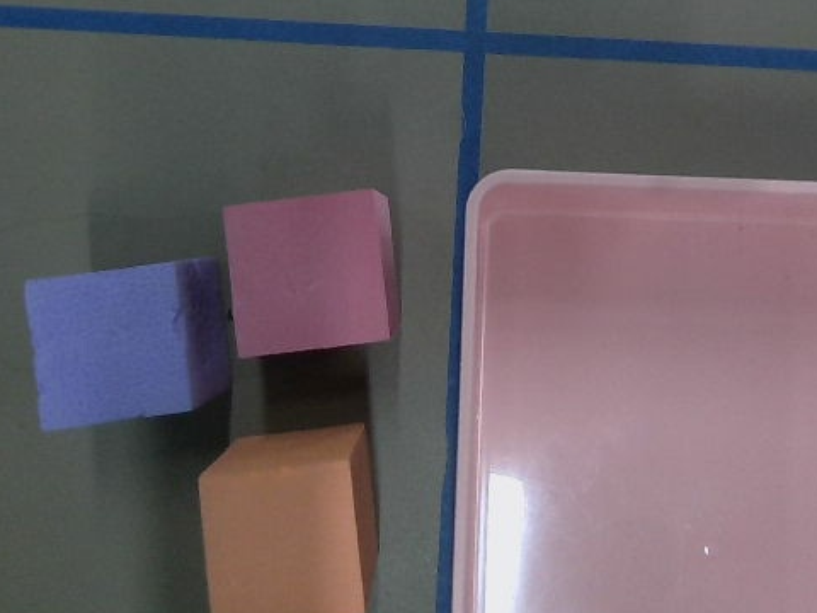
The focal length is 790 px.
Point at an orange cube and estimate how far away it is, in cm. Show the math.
Pixel: (286, 498)
Opposite edges: (205, 536), (374, 520)
Size in the image = sqrt((374 - 205)**2 + (536 - 520)**2) = 170 px
True size ~ 7.0 cm
Depth = focal length * true size / size in the image = 790 * 7.0 / 170 = 32.5 cm
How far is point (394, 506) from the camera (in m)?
0.37
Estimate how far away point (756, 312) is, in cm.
38.2
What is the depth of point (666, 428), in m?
0.38
